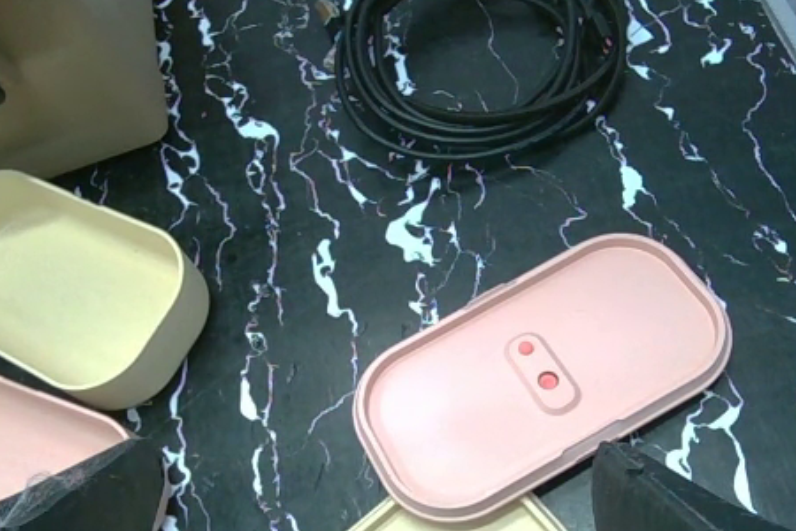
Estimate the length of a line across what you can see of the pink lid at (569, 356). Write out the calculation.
Physical span ~ 18.7 cm
Edge pixels: (375, 468), (700, 281)
Apparent span = sqrt((700 - 375)**2 + (468 - 281)**2) = 375 px
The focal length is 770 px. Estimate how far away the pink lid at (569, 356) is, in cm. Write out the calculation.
Depth = focal length * physical span / apparent span = 770 * 18.7 / 375 = 38.4 cm
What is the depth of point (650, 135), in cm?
43.2
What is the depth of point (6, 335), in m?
0.47
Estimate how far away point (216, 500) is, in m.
0.40
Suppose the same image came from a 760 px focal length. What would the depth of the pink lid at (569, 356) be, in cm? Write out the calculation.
Depth = focal length * physical span / apparent span = 760 * 18.7 / 375 = 37.9 cm
